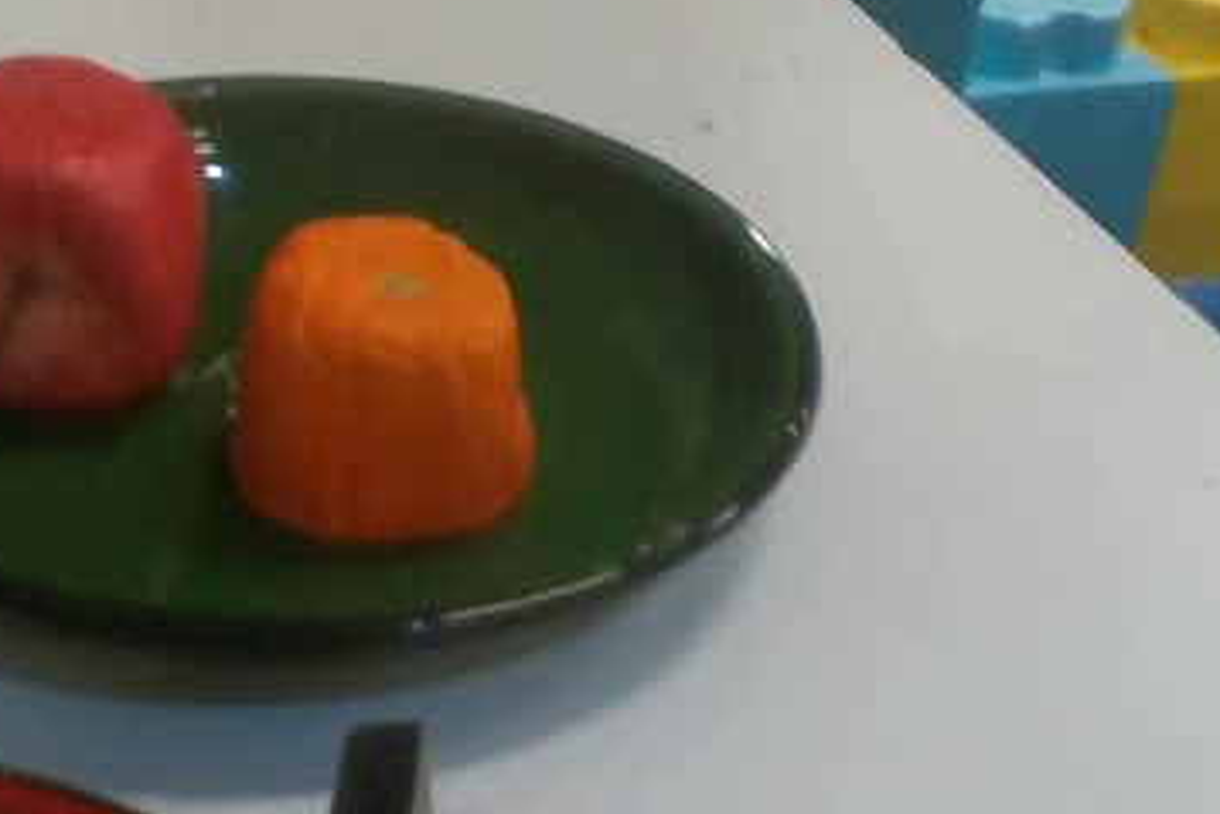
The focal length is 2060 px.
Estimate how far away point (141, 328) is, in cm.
43.0
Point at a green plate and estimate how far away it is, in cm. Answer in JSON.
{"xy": [673, 349], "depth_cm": 47.1}
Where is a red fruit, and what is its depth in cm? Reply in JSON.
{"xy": [35, 229], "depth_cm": 41.3}
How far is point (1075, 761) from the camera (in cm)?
38.0
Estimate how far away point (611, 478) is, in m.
0.43
